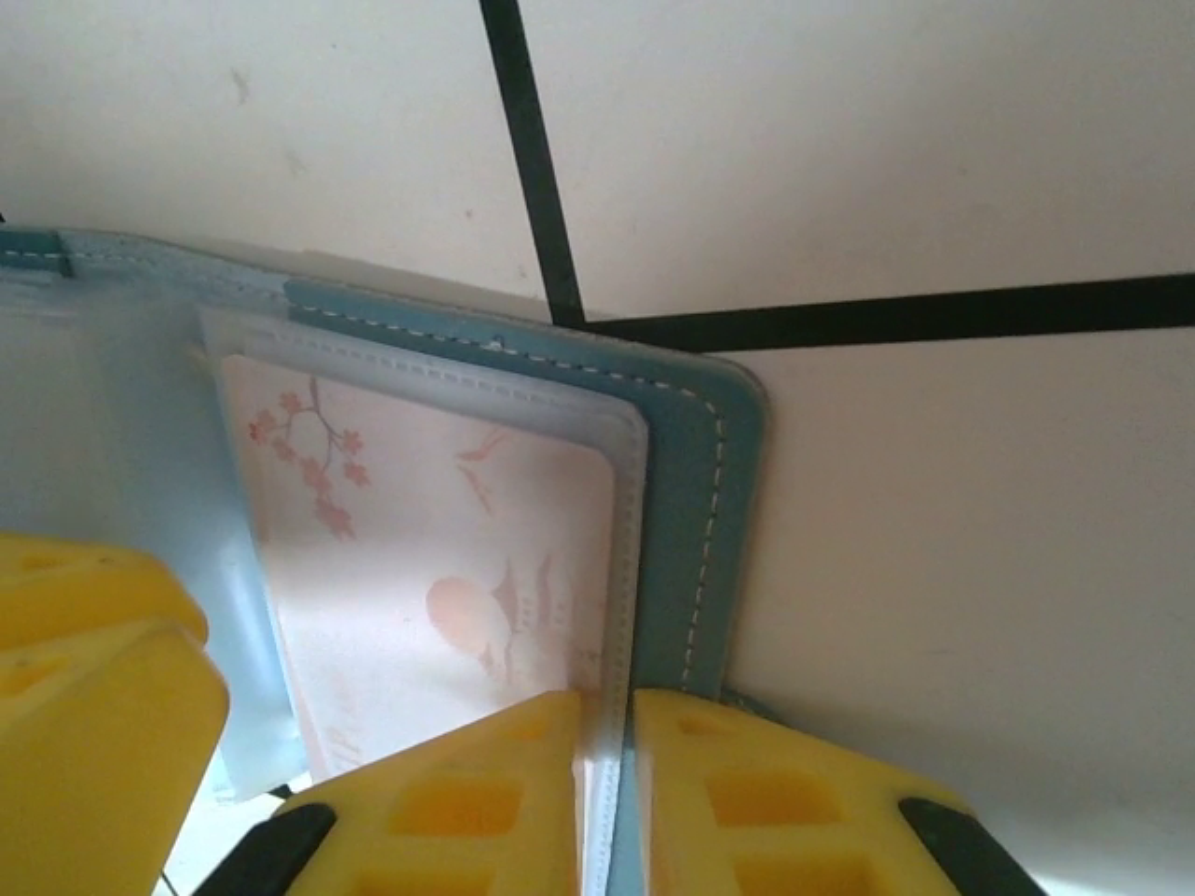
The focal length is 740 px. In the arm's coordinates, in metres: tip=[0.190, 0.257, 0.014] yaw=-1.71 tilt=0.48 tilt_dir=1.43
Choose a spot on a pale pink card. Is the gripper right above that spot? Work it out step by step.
Pale pink card: at (434, 542)
Spot straight below the gripper: (613, 728)
Error right in the image ≈ -0.022 m
Error up in the image ≈ 0.024 m
Image right, in the arm's axes = (cos(yaw), sin(yaw)) = (cos(-1.71), sin(-1.71)) = (-0.139, -0.990)
Image up, in the arm's axes = (-sin(yaw), cos(yaw)) = (0.990, -0.139)
Move = error right * image right + error up * image up = -0.022 * (-0.139, -0.990) + 0.024 * (0.990, -0.139) = (0.027, 0.018) m
Goal = tip + move = (0.190, 0.257) + (0.027, 0.018) = (0.217, 0.275) m
Length of the move = sqrt(0.027^2 + 0.018^2) = 0.032 m
Lined up (within 0.02 m)? 0.032 >= 0.02, so no
